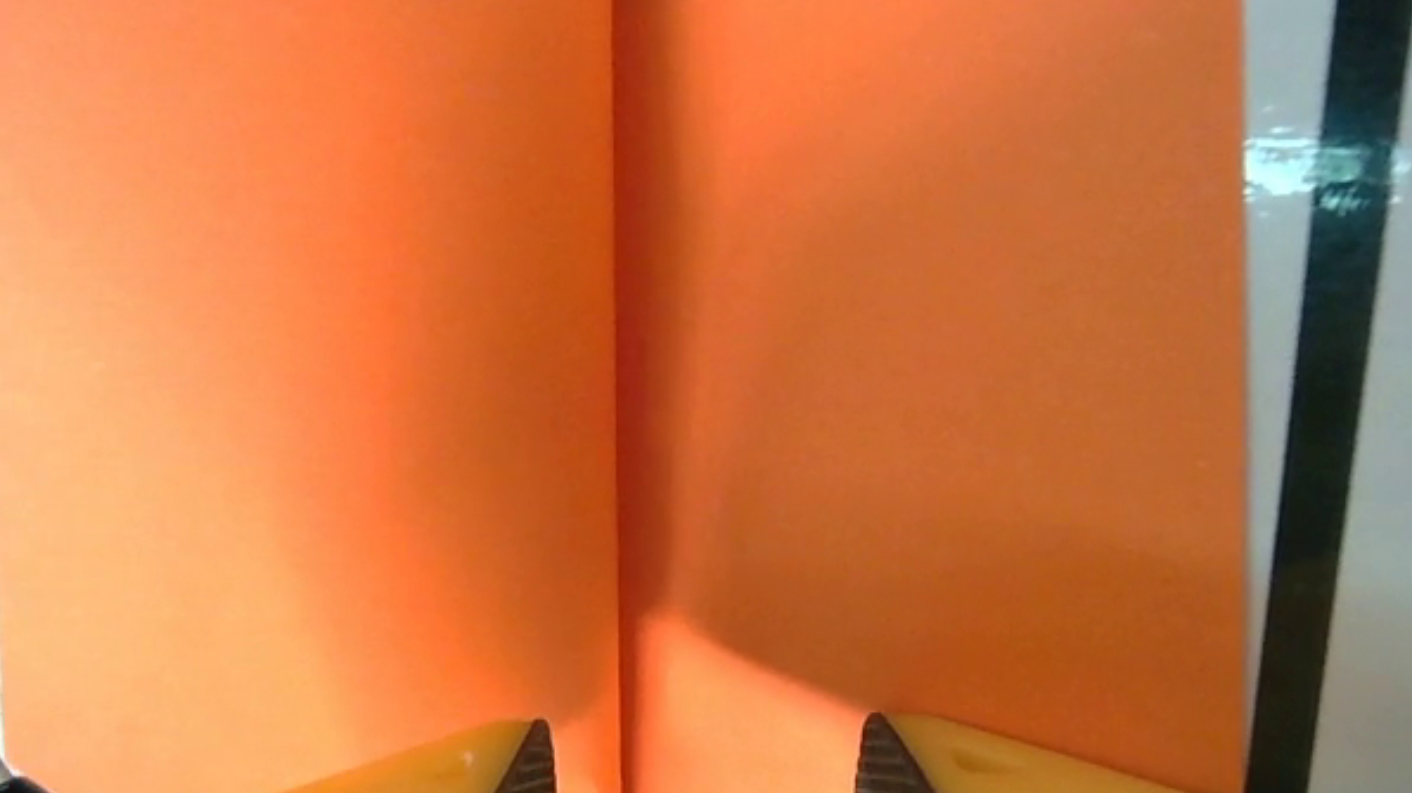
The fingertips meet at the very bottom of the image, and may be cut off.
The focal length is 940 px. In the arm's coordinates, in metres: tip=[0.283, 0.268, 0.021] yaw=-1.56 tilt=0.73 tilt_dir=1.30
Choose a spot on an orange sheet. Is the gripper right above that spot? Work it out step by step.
Orange sheet: pixel (932, 301)
Spot straight below the gripper: (773, 718)
Offset right in the picture ≈ 0.018 m
Offset up in the picture ≈ 0.047 m
Picture right, in the arm's axes = (cos(yaw), sin(yaw)) = (cos(-1.56), sin(-1.56)) = (0.011, -1.000)
Picture up, in the arm's axes = (-sin(yaw), cos(yaw)) = (1.000, 0.011)
Move = offset right × picture right + offset up × picture up = 0.018 × (0.011, -1.000) + 0.047 × (1.000, 0.011) = (0.047, -0.017) m
Target = tip + move = (0.283, 0.268) + (0.047, -0.017) = (0.330, 0.251) m
Distance to move = √(0.047² + (-0.017)²) = 0.050 m
Lined up (within 0.02 m)? 0.050 ≥ 0.02, so no
